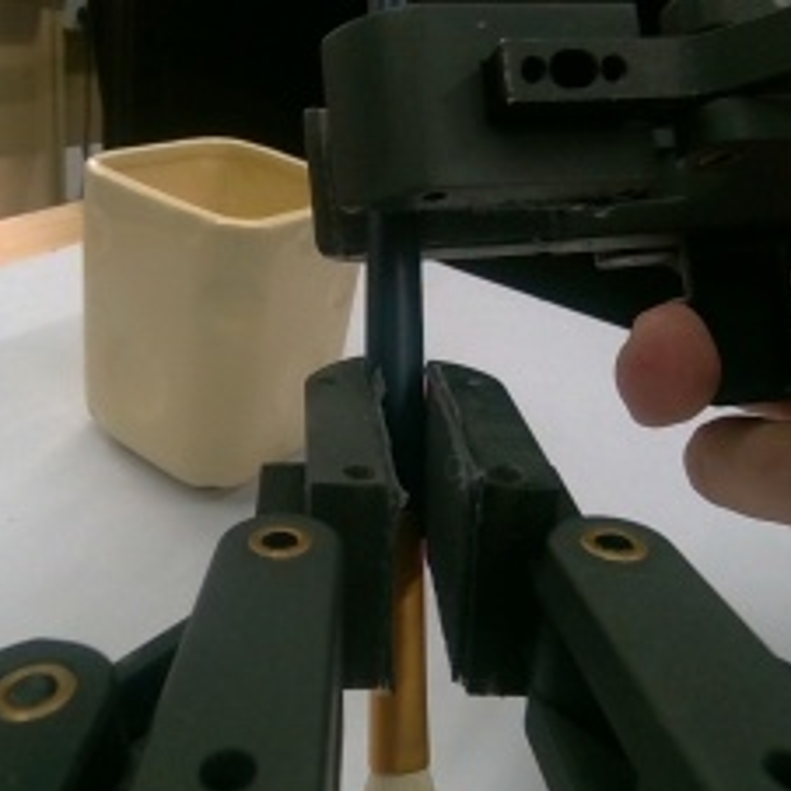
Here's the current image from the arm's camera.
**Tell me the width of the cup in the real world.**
9.7 cm

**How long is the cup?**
14.0 cm

